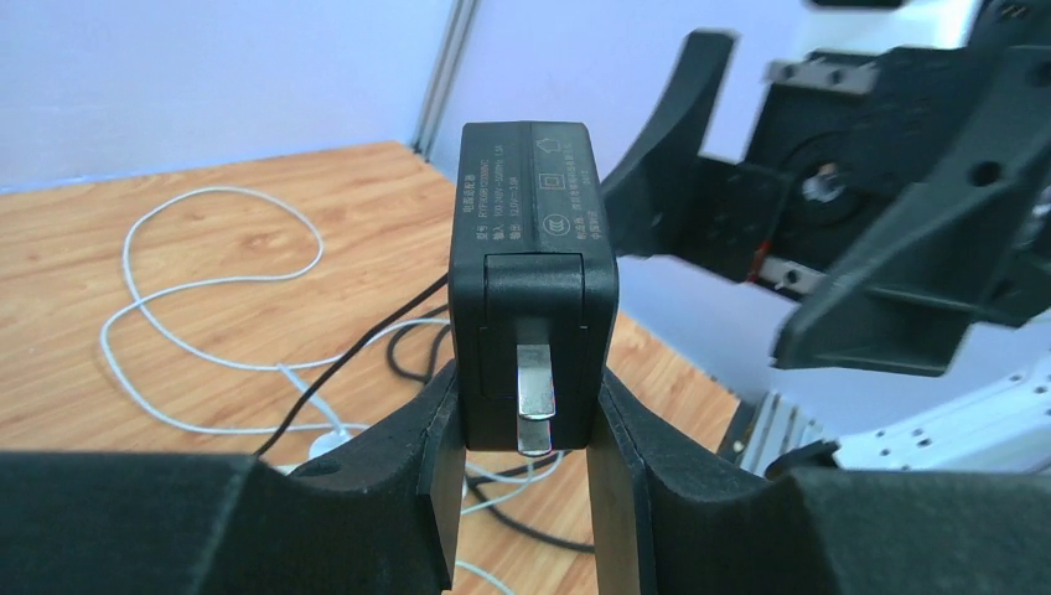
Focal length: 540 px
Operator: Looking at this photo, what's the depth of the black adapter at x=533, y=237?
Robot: approximately 9.6 cm
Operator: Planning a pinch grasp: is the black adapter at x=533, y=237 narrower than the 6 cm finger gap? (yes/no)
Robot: yes
